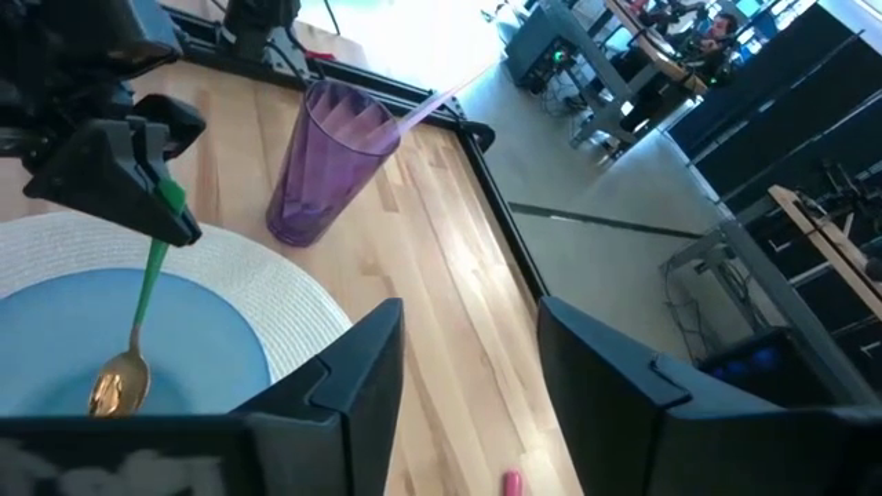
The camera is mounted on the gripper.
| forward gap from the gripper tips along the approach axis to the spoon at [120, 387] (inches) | 5.6 |
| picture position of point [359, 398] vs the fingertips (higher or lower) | lower |
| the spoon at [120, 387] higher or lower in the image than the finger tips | lower |
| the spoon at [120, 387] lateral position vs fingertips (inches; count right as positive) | -8.6 |
